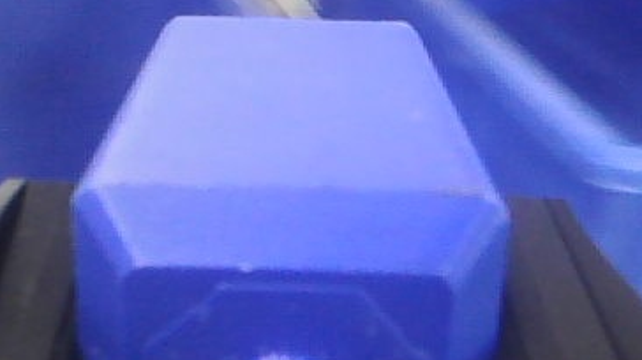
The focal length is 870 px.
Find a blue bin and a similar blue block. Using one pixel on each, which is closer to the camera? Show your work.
Blue bin: at (635, 39), depth: about 86.6 cm
Similar blue block: at (290, 214), depth: about 8.5 cm
Compare the depths: 8.5 < 86.6
Closer: similar blue block
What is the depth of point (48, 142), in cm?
71.8
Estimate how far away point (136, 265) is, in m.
0.078
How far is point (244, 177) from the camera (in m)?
0.090
